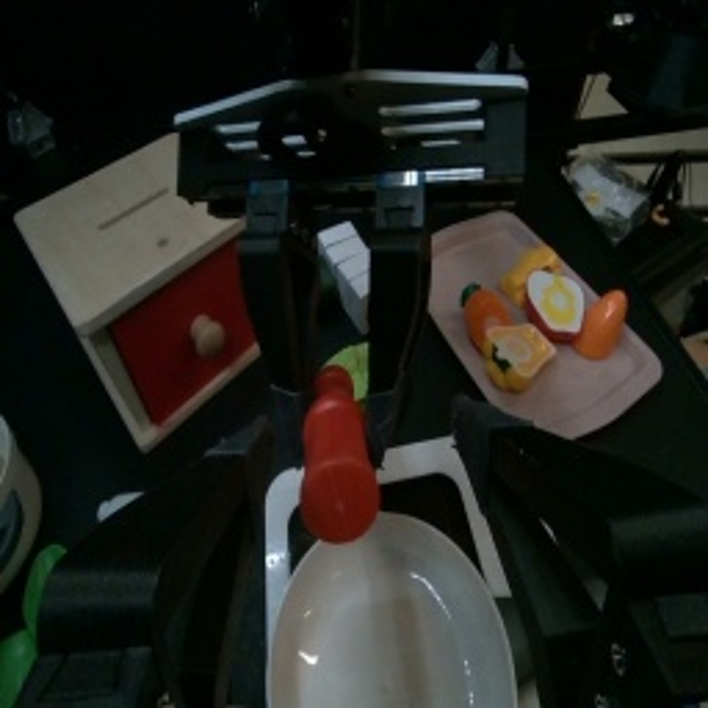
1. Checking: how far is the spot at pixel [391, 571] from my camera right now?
26.4 cm.
